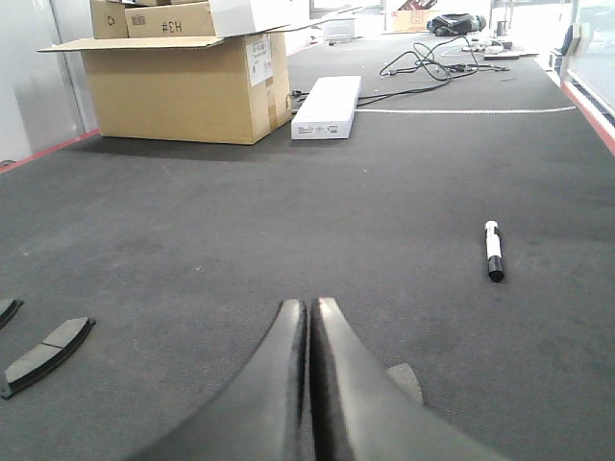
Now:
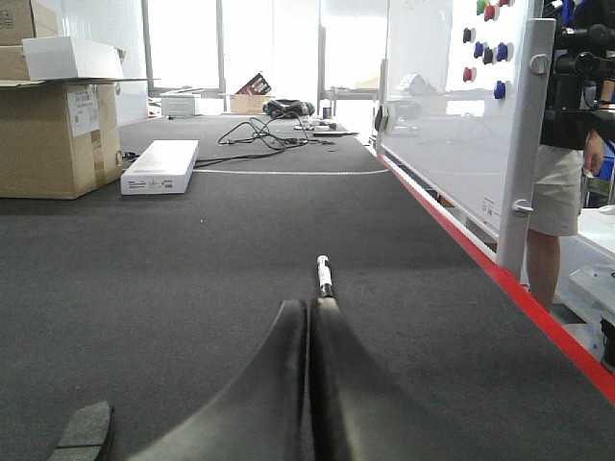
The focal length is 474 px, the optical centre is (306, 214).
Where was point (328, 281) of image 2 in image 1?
[496, 252]
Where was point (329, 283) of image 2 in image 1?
[497, 255]
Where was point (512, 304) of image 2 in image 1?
out of view
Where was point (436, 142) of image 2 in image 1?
out of view
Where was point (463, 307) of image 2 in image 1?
out of view
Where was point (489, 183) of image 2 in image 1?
out of view
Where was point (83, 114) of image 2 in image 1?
[259, 64]
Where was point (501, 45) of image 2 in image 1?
out of view
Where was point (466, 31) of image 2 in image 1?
out of view
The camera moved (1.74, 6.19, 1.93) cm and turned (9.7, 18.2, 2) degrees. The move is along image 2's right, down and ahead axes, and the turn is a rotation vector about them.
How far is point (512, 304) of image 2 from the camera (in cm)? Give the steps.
In image 1: out of view, so can't triangulate
Depth by eye ~ 58.9 cm
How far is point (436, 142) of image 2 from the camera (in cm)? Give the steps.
In image 1: out of view, so can't triangulate
Depth by eye ~ 111.4 cm
